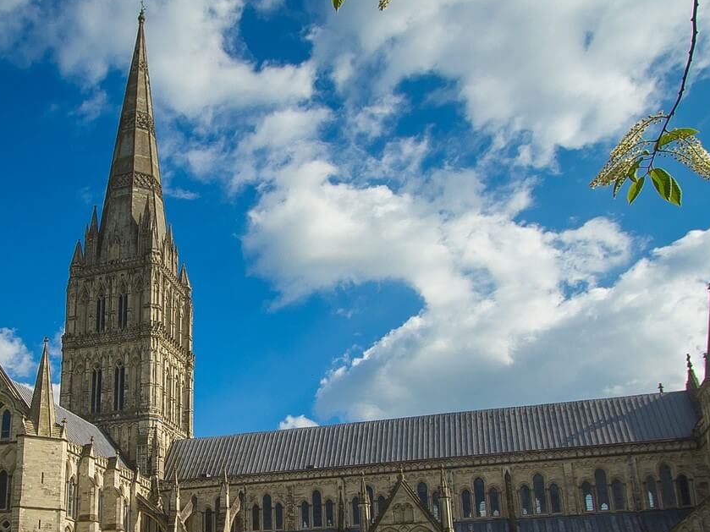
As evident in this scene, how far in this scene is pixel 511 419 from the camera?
203ft

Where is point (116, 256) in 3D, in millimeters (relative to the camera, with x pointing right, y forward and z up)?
(-19175, 70035, 786)

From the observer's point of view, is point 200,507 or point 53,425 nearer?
point 53,425

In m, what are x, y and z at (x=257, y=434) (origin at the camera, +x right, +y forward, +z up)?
(-7.35, 66.31, -12.75)

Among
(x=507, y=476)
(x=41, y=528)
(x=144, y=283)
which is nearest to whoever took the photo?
(x=41, y=528)

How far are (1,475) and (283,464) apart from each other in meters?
20.4

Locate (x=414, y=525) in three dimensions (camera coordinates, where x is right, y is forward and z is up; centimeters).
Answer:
(319, 4828, -1413)

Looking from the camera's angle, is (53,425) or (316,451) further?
(316,451)

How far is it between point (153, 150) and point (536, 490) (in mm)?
42825

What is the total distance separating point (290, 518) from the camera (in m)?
59.2

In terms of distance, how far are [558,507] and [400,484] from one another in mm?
13064

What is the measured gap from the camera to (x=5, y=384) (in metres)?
51.5

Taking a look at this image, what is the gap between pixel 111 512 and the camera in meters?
51.9

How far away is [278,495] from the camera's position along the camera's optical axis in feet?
197

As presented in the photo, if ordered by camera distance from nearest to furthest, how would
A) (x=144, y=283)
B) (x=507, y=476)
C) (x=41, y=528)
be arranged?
(x=41, y=528) < (x=507, y=476) < (x=144, y=283)

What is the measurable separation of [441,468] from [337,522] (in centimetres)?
769

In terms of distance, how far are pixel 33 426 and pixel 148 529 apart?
41.6ft

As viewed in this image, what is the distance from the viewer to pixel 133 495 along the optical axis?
5688 cm

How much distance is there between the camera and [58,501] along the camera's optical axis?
48.4 m

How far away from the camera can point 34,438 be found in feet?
160

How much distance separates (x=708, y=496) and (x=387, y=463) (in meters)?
19.0

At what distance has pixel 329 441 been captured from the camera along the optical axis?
63.6 metres
